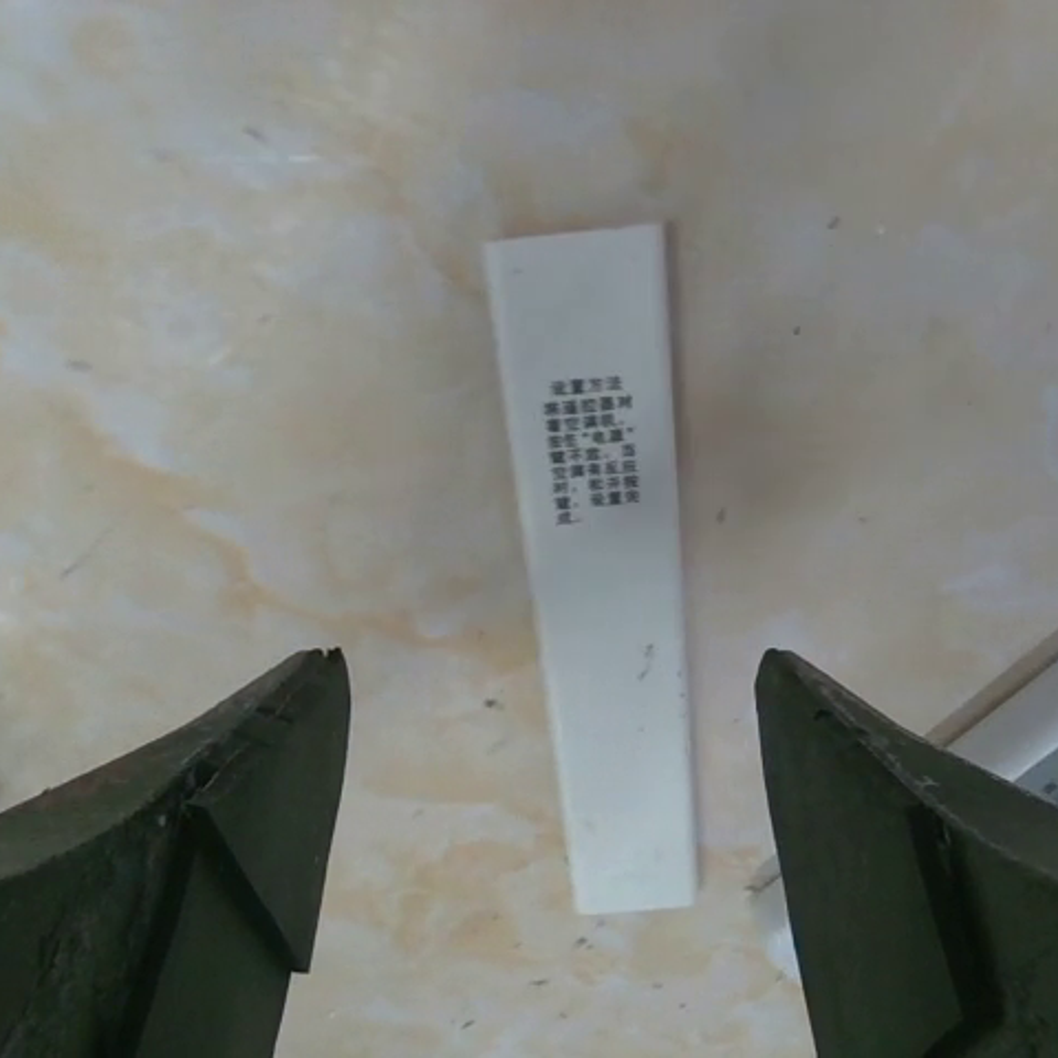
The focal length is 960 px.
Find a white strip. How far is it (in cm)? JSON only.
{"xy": [580, 285], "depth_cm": 15.4}
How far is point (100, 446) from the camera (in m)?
0.17
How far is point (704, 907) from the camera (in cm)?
22.5
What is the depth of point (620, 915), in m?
0.23
